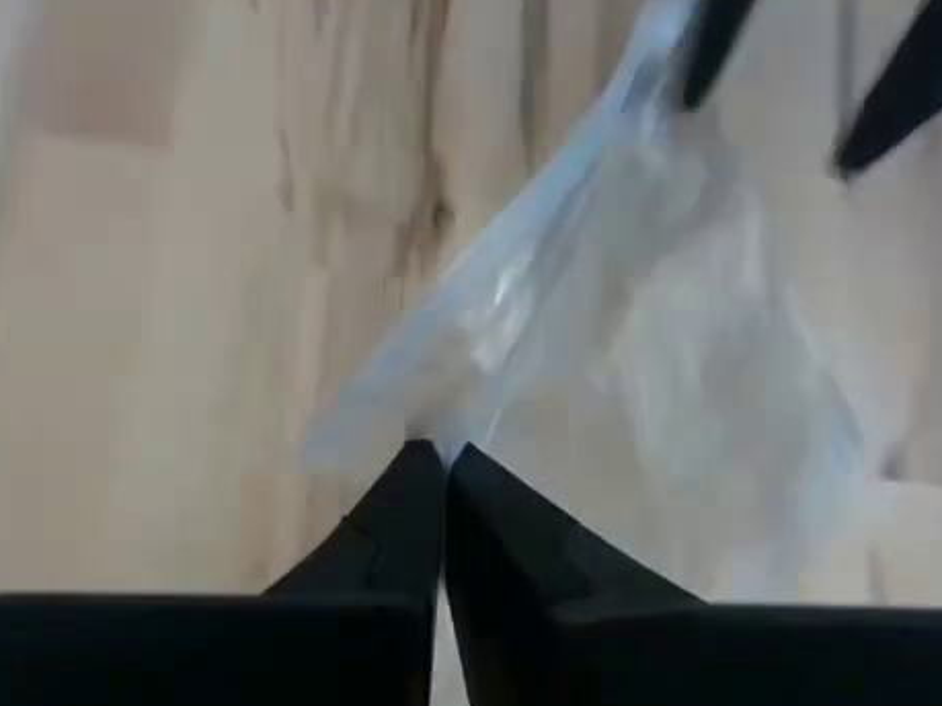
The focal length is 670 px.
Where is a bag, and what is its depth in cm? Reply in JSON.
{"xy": [602, 351], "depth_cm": 19.9}
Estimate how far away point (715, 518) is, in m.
0.191
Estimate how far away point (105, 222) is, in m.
0.191
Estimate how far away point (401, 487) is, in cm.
8.4
